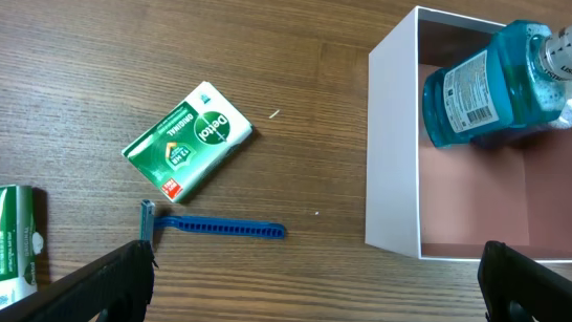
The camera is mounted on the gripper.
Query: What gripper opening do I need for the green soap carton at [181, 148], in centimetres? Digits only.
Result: 5.4
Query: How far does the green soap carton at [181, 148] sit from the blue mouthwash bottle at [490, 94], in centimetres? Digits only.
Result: 24.1
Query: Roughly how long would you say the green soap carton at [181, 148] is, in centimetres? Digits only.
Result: 8.5
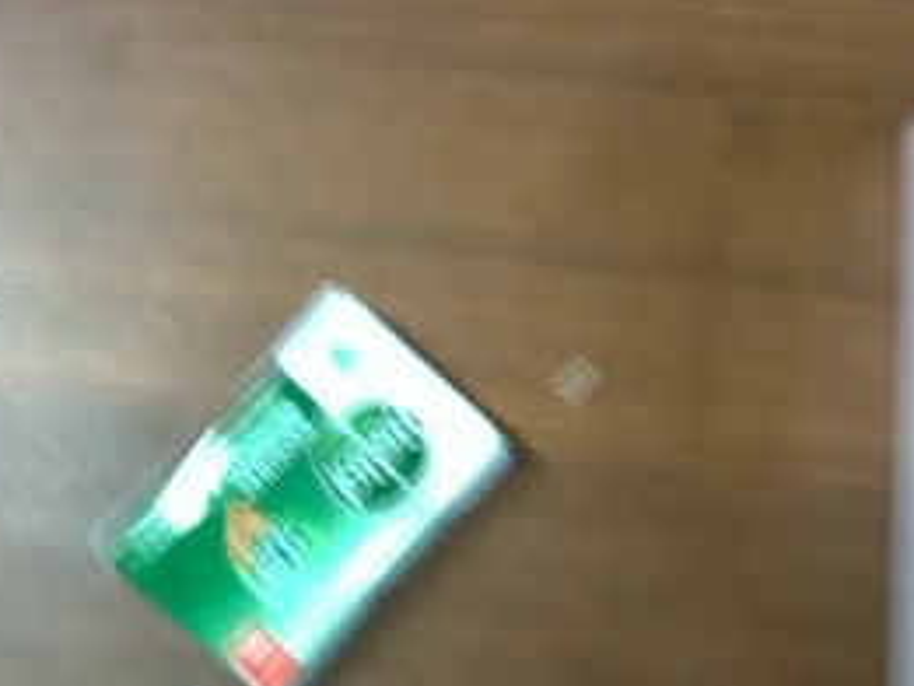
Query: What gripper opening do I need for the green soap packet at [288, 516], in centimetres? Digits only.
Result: 5.6
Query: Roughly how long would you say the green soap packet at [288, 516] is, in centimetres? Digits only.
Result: 8.6
